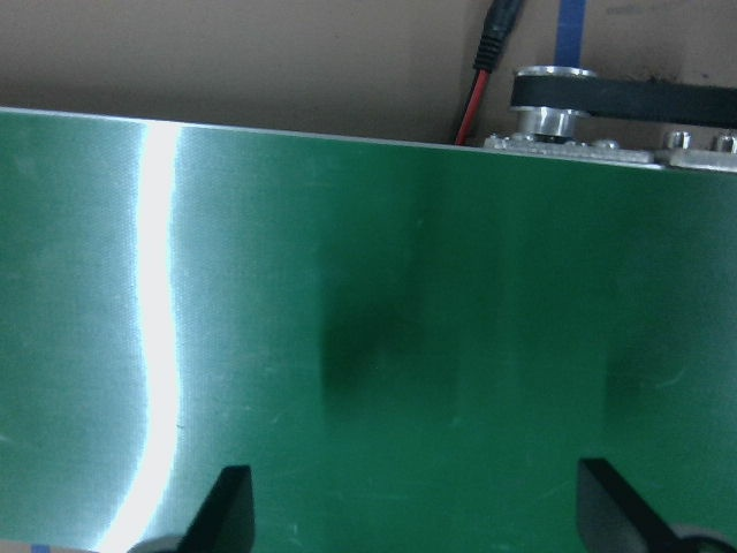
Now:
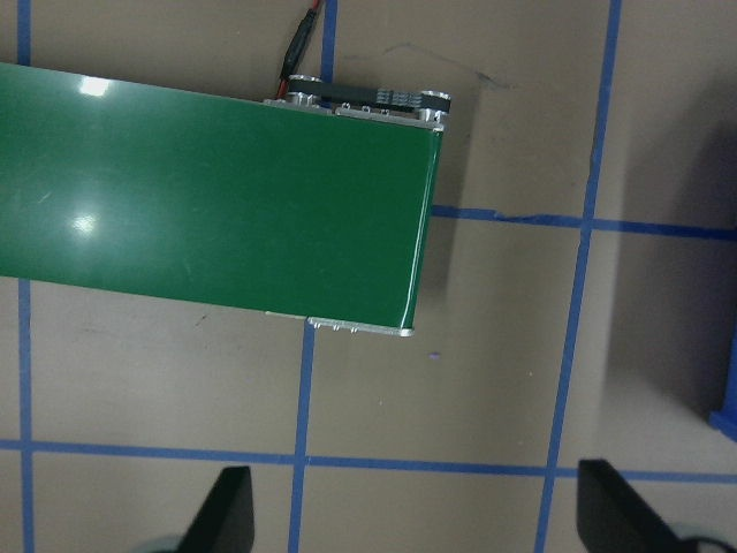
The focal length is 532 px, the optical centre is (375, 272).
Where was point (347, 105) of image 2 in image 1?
[687, 139]
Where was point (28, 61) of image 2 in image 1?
out of view
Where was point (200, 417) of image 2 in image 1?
out of view
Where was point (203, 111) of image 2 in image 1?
[344, 179]
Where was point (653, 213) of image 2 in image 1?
out of view
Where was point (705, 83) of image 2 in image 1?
out of view
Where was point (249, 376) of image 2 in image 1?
out of view
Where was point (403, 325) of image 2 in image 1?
out of view
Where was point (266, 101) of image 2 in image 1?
[492, 144]
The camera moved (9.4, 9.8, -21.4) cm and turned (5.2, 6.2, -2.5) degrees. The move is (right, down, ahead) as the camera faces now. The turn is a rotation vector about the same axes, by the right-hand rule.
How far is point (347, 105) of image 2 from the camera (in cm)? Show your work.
Same point in image 1: (687, 139)
Lens distortion: small
Without the rotation = (687, 139) rotated by (-5.2, -6.2, 2.5) degrees = (614, 207)
Disparity in x = 614 − 347 = 267 px
Pixels from centre = 614 − 375 = 239 px
Depth = (focal length × move right − pixels from centre × move ahead) ÷ disparity = (532 × 9.4 − 239 × (-21.4)) ÷ 267 = (5000.8 − (-5114.6)) ÷ 267 = 10115.4 ÷ 267 = 37.9 cm
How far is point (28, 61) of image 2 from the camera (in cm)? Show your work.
Same point in image 1: out of view, so can't triangulate
Estimated depth ≈ 41.8 cm
